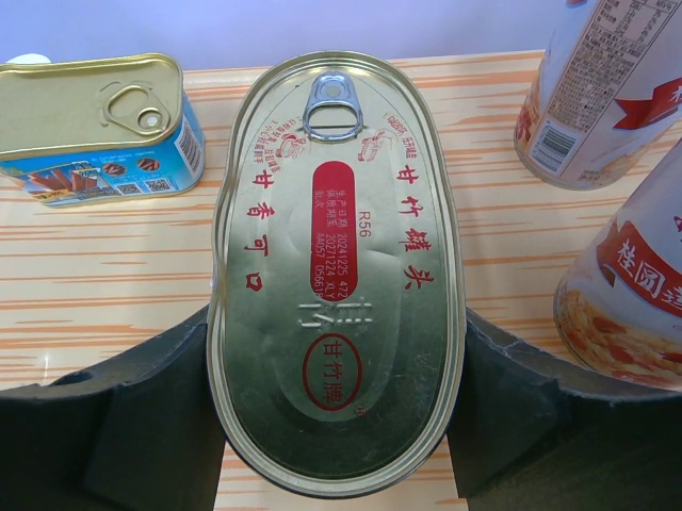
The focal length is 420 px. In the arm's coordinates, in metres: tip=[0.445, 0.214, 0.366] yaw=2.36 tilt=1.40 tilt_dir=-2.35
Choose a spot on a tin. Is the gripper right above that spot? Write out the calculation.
Tin: at (337, 324)
Going straight down, the gripper lands at: (335, 303)
Gap right in the picture ≈ 0.002 m
Gap up in the picture ≈ -0.026 m
Picture right, in the arm's axes = (cos(yaw), sin(yaw)) = (cos(2.36), sin(2.36)) = (-0.710, 0.704)
Picture up, in the arm's axes = (-sin(yaw), cos(yaw)) = (-0.704, -0.710)
Move = gap right × picture right + gap up × picture up = 0.002 × (-0.710, 0.704) + (-0.026) × (-0.704, -0.710) = (0.017, 0.020) m
Target = tip + move = (0.445, 0.214) + (0.017, 0.020) = (0.462, 0.234) m
Distance to move = √(0.017² + 0.020²) = 0.026 m
Lined up (within 0.02 m)? 0.026 ≥ 0.02, so no
